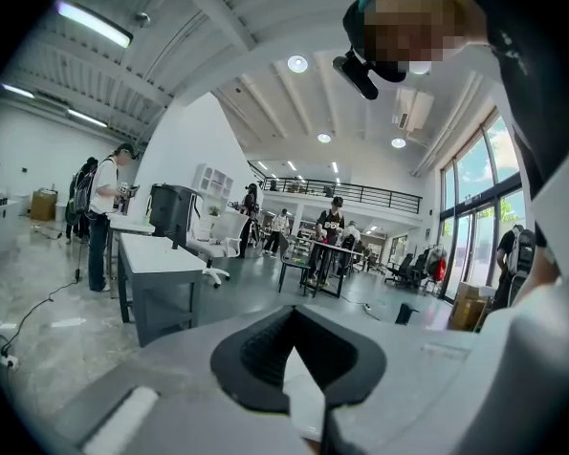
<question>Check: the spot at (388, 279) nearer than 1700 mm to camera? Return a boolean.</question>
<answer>False</answer>
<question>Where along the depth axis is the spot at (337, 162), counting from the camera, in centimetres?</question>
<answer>576.9 cm</answer>
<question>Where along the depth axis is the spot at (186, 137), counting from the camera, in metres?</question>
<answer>2.287 m</answer>
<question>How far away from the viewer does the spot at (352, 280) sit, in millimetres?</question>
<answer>3261 mm</answer>
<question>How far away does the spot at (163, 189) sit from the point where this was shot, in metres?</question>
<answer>1.571 m</answer>
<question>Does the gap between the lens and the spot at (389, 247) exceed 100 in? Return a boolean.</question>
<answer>True</answer>
